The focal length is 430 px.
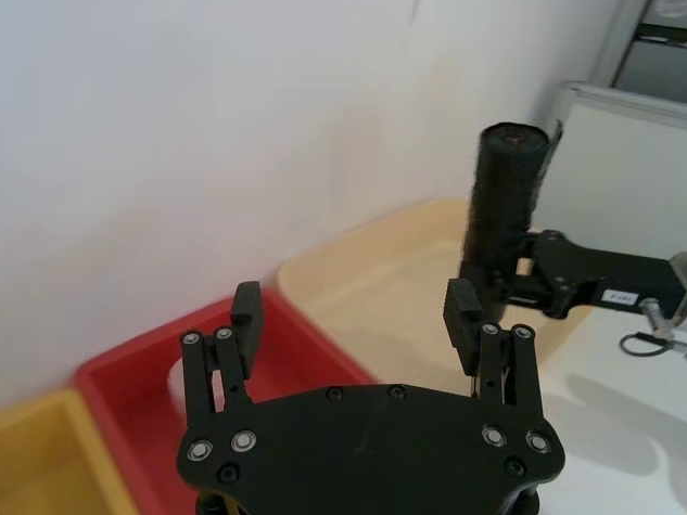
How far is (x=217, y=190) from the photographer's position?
0.350 m

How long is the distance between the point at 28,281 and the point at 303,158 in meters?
0.241

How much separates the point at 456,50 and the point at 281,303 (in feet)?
1.204

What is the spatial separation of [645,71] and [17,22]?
1189 mm

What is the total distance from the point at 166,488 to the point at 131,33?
319mm

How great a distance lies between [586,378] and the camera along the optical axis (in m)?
0.499

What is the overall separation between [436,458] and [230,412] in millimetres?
53

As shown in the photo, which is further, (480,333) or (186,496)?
(186,496)

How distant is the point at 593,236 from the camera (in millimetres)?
895

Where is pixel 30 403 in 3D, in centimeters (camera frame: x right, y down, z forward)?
(-21.5, 10.1, 29.0)

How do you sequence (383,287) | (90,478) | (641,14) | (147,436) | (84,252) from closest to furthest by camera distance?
1. (84,252)
2. (90,478)
3. (147,436)
4. (383,287)
5. (641,14)

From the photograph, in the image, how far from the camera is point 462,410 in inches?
4.33

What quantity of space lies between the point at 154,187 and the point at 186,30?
4.20 inches

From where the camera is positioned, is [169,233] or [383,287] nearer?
[169,233]

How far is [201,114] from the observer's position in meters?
0.308

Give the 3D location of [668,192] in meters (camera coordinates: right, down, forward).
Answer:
(0.598, -0.120, 0.781)

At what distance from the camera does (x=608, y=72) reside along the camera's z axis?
1.023 m

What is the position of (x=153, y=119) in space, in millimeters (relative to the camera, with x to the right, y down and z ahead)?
(-127, -92, 283)

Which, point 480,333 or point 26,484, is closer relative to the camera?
point 480,333

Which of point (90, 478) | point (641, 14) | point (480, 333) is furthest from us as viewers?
point (641, 14)

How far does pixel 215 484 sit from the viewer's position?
0.310 feet

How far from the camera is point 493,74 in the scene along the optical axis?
0.615 meters

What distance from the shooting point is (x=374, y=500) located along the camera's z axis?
8.9 centimetres
